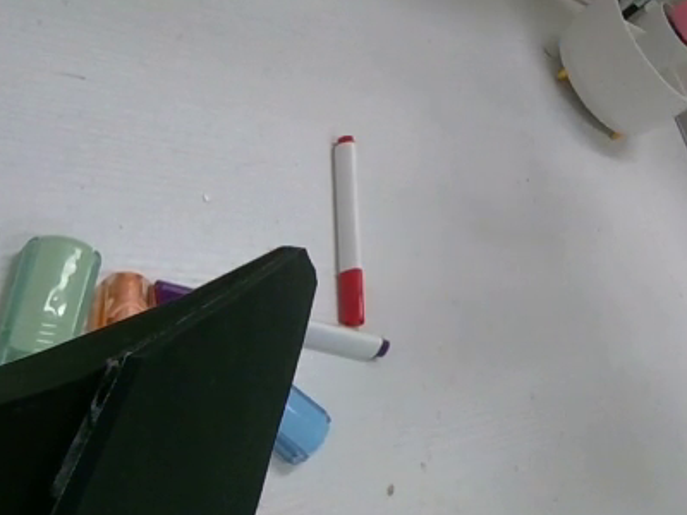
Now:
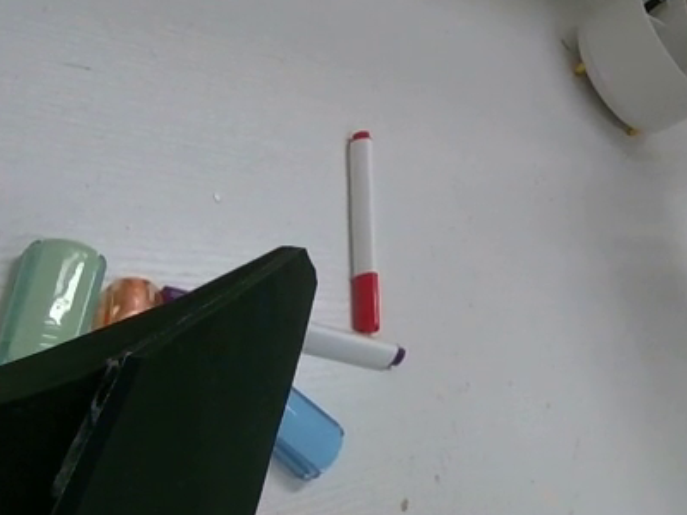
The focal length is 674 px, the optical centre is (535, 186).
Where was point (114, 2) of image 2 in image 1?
[106, 15]
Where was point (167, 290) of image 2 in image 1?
[159, 284]
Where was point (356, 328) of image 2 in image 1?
[342, 321]
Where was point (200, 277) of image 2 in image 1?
[191, 273]
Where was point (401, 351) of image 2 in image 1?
[385, 343]
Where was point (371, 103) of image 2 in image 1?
[356, 109]
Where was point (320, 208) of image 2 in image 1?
[306, 208]
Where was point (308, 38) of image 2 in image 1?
[293, 48]
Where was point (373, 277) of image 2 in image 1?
[358, 273]
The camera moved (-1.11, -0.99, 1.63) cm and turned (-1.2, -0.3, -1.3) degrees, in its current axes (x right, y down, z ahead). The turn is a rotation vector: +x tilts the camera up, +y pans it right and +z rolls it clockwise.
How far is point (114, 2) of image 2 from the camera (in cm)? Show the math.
Same point in image 1: (106, 15)
Lens distortion: small
With the camera's turn undone = (106, 15) rotated by (1.2, 0.3, 1.3) degrees = (113, -9)
Disparity in y = -9 − 2 = -11 px
Pixels from centre = -9 − 186 = -195 px
Depth = (focal length × move down − pixels from centre × move ahead) / disparity = (674 × (-0.99) − (-195) × 1.63) / (-11) = (-667.26 − (-317.85)) / (-11) = -349.41 / (-11) = 31.8 cm
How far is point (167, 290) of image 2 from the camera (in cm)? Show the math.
Same point in image 1: (159, 284)
Lens distortion: small
With the camera's turn undone = (159, 284) rotated by (1.2, 0.3, 1.3) degrees = (163, 261)
Disparity in y = 261 − 290 = -29 px
Pixels from centre = 261 − 186 = 75 px
Depth = (focal length × move down − pixels from centre × move ahead) / disparity = (674 × (-0.99) − 75 × 1.63) / (-29) = (-667.26 − 122.25) / (-29) = -789.51 / (-29) = 27.2 cm
